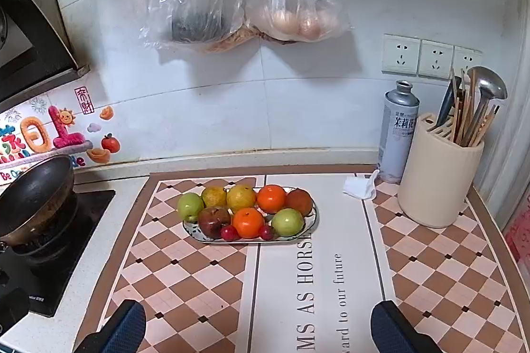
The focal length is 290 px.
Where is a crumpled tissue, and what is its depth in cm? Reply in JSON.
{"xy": [359, 188], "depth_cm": 63.6}
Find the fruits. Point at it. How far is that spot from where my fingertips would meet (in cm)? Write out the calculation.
Where the fingertips would meet: at (259, 301), depth ~ 12.9 cm
Fruits: at (242, 202), depth ~ 58.5 cm
Forward = object depth - fingertip depth = 58.5 - 12.9 = 45.6 cm
Right of the fingertips ~ -3.0 cm
Down from the fingertips ~ -7.3 cm
Distance = sqrt(forward**2 + right**2 + down**2) = sqrt(45.6**2 + (-3.0)**2 + (-7.3)**2) = 46.3 cm
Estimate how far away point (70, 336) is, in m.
0.45
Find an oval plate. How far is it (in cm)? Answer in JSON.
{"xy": [309, 226], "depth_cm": 55.3}
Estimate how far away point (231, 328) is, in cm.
45.2
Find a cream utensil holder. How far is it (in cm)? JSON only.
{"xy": [435, 188], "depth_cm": 48.2}
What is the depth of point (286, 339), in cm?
42.8
